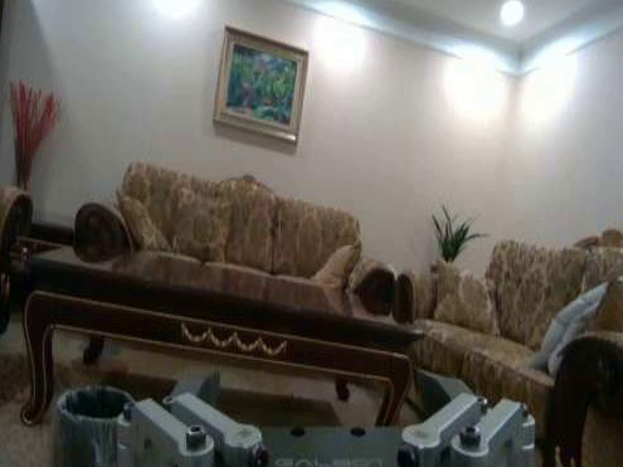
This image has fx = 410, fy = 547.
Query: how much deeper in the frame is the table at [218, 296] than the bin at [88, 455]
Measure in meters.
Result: 0.59 m
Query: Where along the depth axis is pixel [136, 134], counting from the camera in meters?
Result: 3.50 m
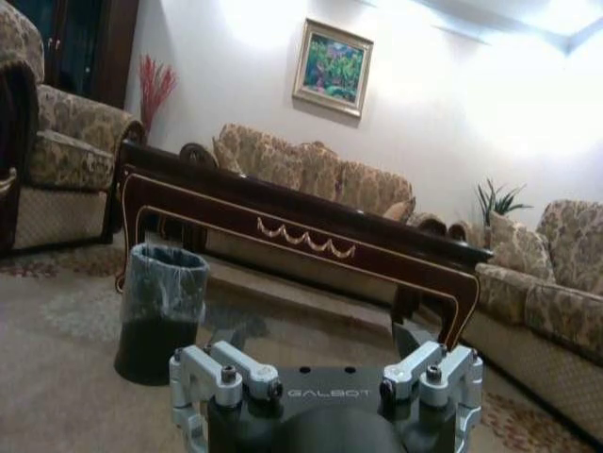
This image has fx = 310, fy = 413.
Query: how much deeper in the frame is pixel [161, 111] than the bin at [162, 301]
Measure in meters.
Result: 2.47 m
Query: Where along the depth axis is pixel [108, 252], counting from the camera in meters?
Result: 1.82 m
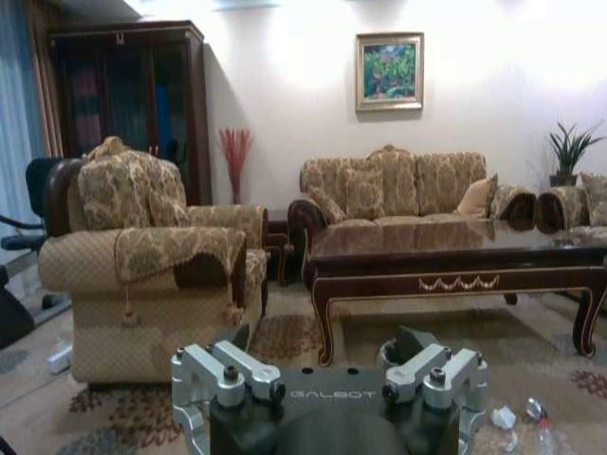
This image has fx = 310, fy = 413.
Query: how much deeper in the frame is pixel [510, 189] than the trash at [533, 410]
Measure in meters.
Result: 1.46 m
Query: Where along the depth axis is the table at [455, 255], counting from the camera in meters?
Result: 1.68 m
